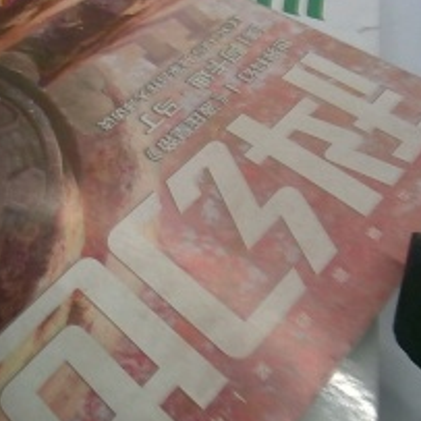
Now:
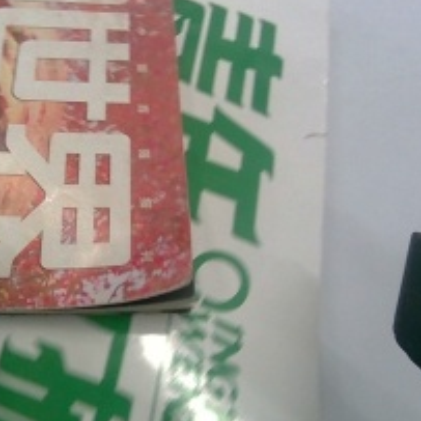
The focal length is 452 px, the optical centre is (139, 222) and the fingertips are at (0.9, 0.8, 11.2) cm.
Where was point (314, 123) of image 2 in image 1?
[368, 18]
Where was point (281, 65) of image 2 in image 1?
out of view
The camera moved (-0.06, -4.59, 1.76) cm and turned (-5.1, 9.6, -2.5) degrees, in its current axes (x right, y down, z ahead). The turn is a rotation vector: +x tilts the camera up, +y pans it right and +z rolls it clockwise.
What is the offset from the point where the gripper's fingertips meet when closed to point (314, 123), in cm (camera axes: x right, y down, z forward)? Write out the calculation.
In image 1: (368, 18)
Lens distortion: small
With the camera's turn undone = (368, 18) rotated by (5.1, -9.6, 2.5) degrees = (296, -8)
Disparity in y = -8 - 123 = -131 px
Pixels from centre = -8 - 222 = -230 px
Depth = (focal length · move down - pixels from centre · move ahead) / disparity = (452 · (-4.59) - (-230) · 1.76) / (-131) = (-2074.68 - (-404.8)) / (-131) = -1669.88 / (-131) = 12.7 cm
Right of the camera = (x - centre x) · depth / focal length = (314 - 139) · 12.7 / 452 = 4.9 cm
Down from the camera = (y - centre y) · depth / focal length = (123 - 222) · 12.7 / 452 = -2.8 cm
From the fingertips = (right, down, depth) - fingertips = (4.9, -2.8, 12.7) - (0.9, 0.8, 11.2) = (4.0, -3.6, 1.5) cm
Between the fingers? no
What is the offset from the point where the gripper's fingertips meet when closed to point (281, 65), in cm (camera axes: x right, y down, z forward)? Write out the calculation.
In image 1: out of view, so can't triangulate
Depth ≈ 14.1 cm
Right of the camera = (x - centre x) · depth / focal length = (281 - 139) · 14.1 / 452 = 4.4 cm
Down from the camera = (y - centre y) · depth / focal length = (65 - 222) · 14.1 / 452 = -4.9 cm
From the fingertips = (right, down, depth) - fingertips = (4.4, -4.9, 14.1) - (0.9, 0.8, 11.2) = (3.5, -5.7, 2.9) cm
Between the fingers? no
